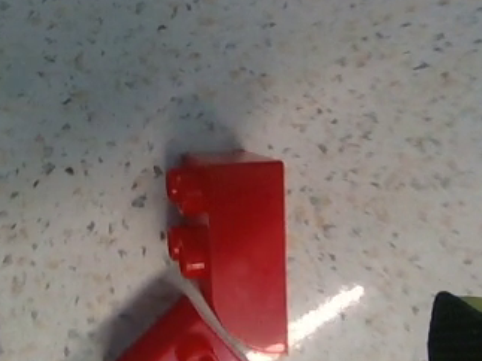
[request] How far forward must the end effector still travel before its fingertips come level with the red brick at pixel (233, 237)? (in cm) A rough figure will do. Number only.
[reply] 4
